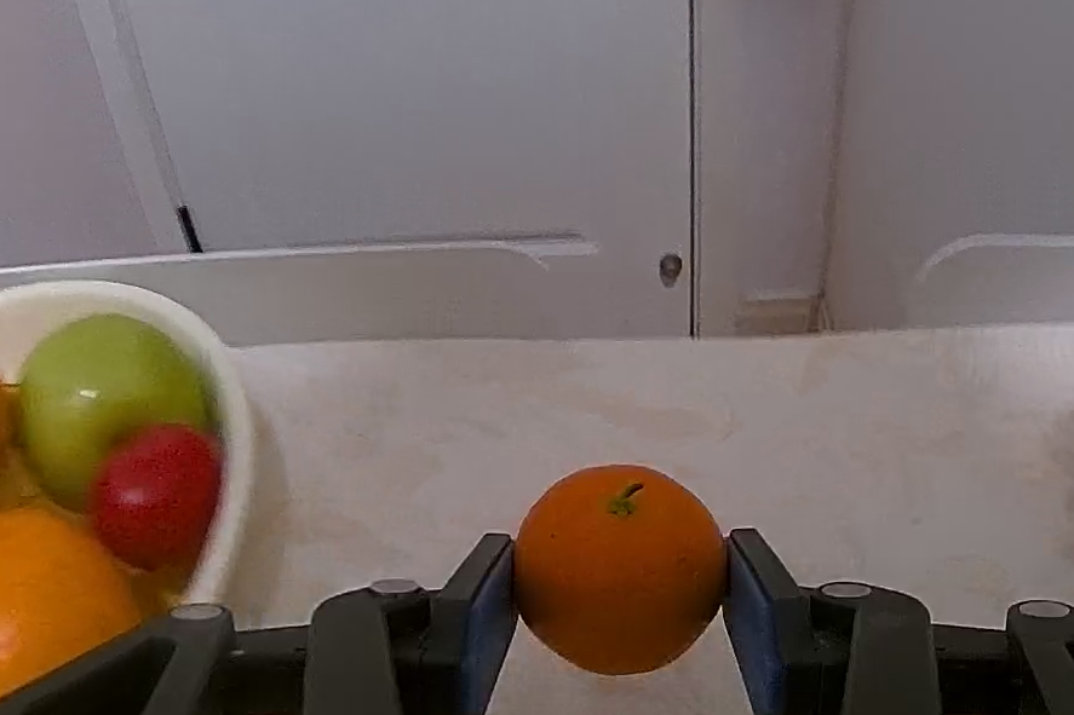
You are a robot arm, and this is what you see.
Range to the small orange at pixel x=619, y=557? -> Approximately 12.8 centimeters
What is the Euclidean distance between the small red fruit at pixel x=154, y=496 and the small orange at pixel x=619, y=557? -> Approximately 11.2 centimeters
How wide do my fingers need to spread to hold the small orange at pixel x=619, y=557? -> Approximately 3.2 centimeters
At what distance from the camera does the small red fruit at pixel x=154, y=496 appear? -> Approximately 17.5 centimeters
